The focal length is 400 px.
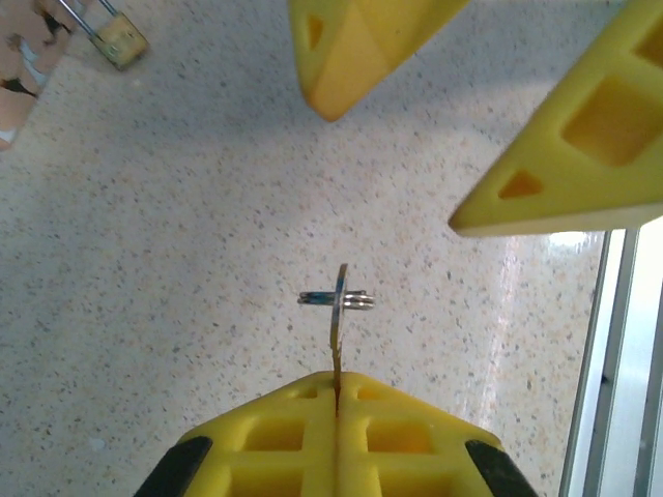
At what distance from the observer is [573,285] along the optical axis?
0.268 metres

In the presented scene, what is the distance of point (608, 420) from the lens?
0.252 meters

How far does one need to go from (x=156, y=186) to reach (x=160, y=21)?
0.132 m

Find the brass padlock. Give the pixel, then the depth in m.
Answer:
[119, 39], 0.278 m

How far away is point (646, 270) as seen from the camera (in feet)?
0.886

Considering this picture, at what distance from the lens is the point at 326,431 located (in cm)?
6.5

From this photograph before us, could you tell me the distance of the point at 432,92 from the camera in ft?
0.963

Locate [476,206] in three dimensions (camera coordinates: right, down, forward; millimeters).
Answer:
(25, -7, 69)

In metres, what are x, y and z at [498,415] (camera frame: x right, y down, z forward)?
(0.106, 0.106, 0.253)

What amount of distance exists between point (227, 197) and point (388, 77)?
147 mm

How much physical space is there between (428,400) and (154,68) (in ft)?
0.988

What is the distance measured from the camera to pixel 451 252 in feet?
0.892

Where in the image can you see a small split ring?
(338,299)

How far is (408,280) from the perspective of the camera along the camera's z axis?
0.881 ft

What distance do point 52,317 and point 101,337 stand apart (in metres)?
0.036

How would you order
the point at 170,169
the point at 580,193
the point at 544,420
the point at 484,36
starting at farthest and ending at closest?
1. the point at 484,36
2. the point at 170,169
3. the point at 544,420
4. the point at 580,193

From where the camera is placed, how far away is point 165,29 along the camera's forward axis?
30.1cm

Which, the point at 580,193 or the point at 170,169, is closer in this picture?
the point at 580,193

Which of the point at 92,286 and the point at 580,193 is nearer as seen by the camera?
the point at 580,193
